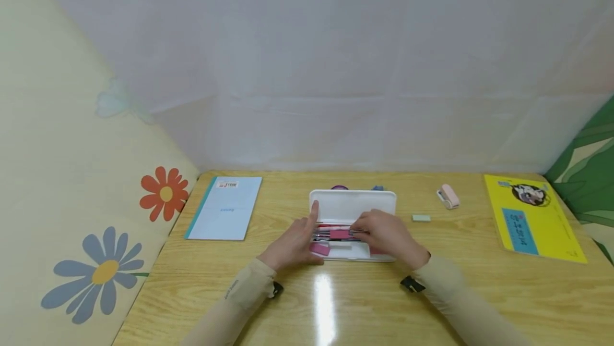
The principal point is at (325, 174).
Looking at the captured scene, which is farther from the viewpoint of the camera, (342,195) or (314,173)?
(314,173)

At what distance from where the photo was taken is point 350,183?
2.196ft

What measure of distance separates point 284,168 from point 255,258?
1.042ft

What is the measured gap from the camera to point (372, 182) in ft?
2.189

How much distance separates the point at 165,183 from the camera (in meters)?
0.567

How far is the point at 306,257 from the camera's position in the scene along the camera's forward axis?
0.472m

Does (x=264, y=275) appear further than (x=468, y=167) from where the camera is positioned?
No

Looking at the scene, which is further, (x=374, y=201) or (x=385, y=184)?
(x=385, y=184)

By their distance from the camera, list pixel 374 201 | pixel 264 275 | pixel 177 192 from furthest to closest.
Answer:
pixel 177 192, pixel 374 201, pixel 264 275

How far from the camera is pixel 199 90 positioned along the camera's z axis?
0.487 metres

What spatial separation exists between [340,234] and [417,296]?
205 millimetres

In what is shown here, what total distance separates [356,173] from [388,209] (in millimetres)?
183

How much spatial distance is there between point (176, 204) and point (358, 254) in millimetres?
477

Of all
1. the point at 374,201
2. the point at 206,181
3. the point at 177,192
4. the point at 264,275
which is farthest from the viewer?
the point at 206,181

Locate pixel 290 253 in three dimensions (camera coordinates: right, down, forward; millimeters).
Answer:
(-67, 169, 449)

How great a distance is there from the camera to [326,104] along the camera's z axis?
0.527 metres

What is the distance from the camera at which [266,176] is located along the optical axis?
0.685 m

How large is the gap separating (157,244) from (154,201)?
0.367 ft

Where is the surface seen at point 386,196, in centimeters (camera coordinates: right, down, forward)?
(14.5, 5.8, 55.0)

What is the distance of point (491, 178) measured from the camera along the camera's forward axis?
0.657 metres

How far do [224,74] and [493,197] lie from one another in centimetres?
72.3

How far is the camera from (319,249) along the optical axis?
0.528 metres

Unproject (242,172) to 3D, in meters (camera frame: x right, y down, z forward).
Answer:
(-0.244, -0.003, 0.694)
